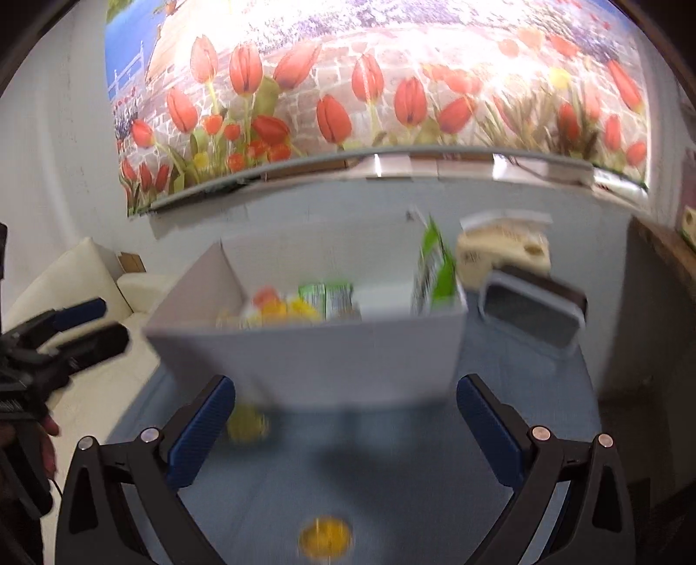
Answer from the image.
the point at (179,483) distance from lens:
5.2 cm.
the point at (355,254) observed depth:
36.4 cm.
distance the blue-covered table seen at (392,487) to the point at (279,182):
60.5 cm.
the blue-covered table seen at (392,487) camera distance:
17.7 cm.
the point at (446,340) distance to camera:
18.0 cm.
